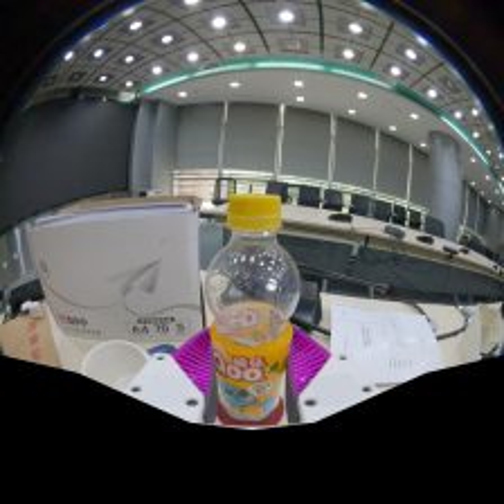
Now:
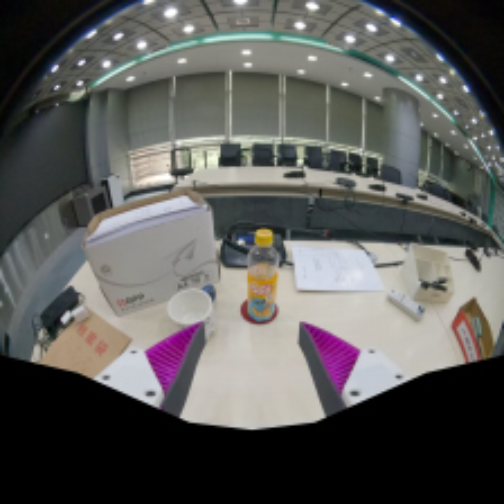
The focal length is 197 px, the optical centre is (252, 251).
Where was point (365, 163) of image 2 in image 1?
[409, 216]
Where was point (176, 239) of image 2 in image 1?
[127, 252]
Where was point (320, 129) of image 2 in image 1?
[368, 177]
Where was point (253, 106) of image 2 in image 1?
[303, 146]
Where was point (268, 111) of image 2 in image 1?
[318, 152]
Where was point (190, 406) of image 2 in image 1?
out of view
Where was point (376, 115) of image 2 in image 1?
[422, 164]
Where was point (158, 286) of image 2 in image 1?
[104, 318]
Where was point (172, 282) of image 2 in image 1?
[123, 319]
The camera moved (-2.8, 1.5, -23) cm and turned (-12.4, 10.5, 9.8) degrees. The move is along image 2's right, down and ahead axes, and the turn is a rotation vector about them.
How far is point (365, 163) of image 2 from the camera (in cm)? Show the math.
Same point in image 1: (409, 216)
Lens distortion: too large to triangulate
Depth ≈ 502.7 cm
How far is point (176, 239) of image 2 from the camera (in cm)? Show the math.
Same point in image 1: (127, 252)
Lens distortion: too large to triangulate
Depth ≈ 40.5 cm
